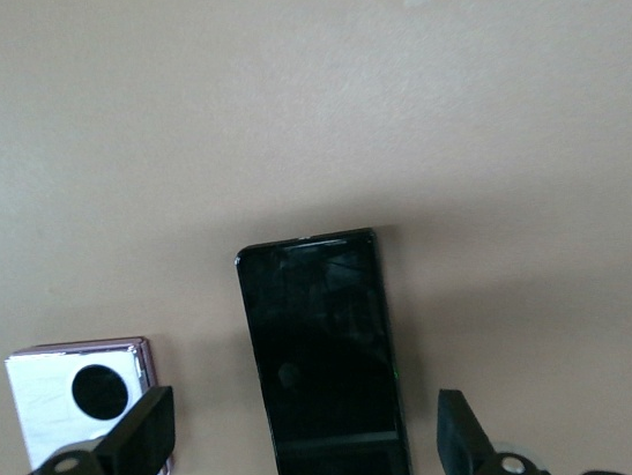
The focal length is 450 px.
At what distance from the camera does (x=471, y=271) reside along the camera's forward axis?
0.219 metres

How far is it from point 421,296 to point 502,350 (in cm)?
5.0

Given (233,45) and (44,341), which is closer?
(233,45)

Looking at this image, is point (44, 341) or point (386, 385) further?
point (44, 341)

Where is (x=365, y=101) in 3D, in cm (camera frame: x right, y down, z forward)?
(2.4, -6.4, 20.9)

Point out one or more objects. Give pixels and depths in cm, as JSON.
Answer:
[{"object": "lavender-white flip phone", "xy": [79, 403], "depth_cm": 24.8}, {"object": "long black slab phone", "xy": [326, 363], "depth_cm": 22.3}]

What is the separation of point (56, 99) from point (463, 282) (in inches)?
8.82

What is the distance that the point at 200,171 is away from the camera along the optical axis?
0.227 m

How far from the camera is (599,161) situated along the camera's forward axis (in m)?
0.200

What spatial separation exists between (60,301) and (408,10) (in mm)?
234

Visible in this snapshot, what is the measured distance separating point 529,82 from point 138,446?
0.208 m

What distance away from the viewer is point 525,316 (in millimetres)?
219

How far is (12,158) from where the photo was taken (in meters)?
0.238

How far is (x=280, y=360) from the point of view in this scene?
226mm

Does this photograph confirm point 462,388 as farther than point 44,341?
No

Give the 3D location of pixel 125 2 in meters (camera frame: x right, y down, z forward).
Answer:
(-0.091, -0.112, 0.214)

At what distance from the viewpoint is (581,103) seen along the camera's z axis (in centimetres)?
19.6

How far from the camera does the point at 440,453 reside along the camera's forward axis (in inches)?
5.61
